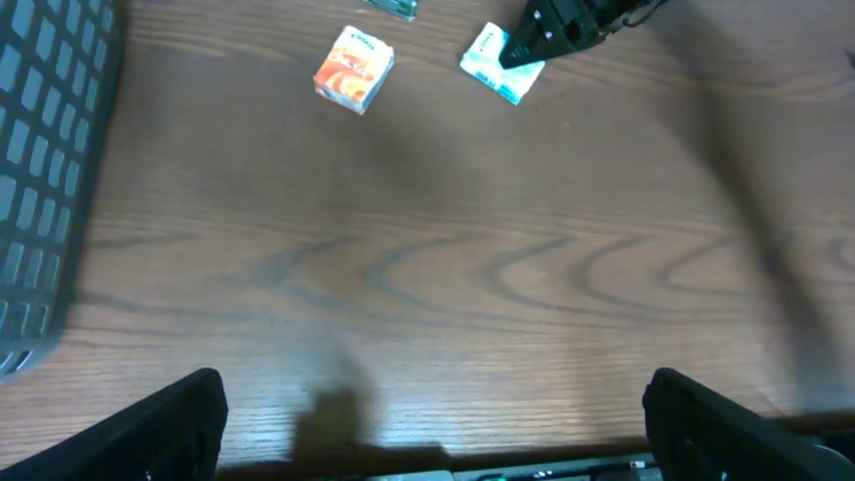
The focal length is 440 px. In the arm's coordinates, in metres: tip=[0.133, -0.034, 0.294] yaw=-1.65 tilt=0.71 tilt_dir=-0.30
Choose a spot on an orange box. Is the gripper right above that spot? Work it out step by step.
Orange box: pixel (352, 74)
Spot straight below the gripper: (362, 357)
Gap right in the image ≈ -0.025 m
Gap up in the image ≈ 0.262 m
Image right, in the arm's axes = (cos(yaw), sin(yaw)) = (cos(-1.65), sin(-1.65)) = (-0.079, -0.997)
Image up, in the arm's axes = (-sin(yaw), cos(yaw)) = (0.997, -0.079)
Move = gap right × image right + gap up × image up = -0.025 × (-0.079, -0.997) + 0.262 × (0.997, -0.079) = (0.263, 0.004) m
Target = tip + move = (0.133, -0.034) + (0.263, 0.004) = (0.396, -0.030) m
Length of the move = √(0.263² + 0.004²) = 0.263 m
Lined up (within 0.02 m)? 0.263 ≥ 0.02, so no
